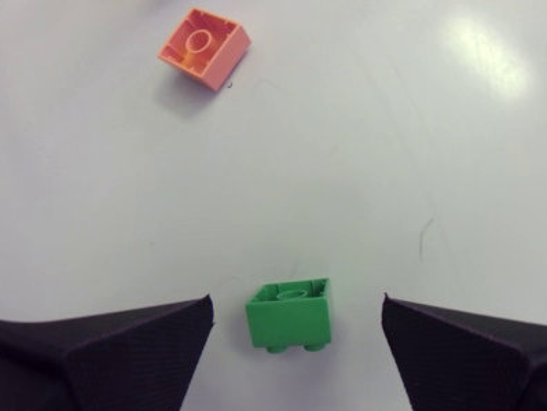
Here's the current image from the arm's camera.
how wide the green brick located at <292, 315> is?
Roughly 3.1 cm.
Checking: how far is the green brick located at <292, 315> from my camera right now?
Roughly 11.4 cm.
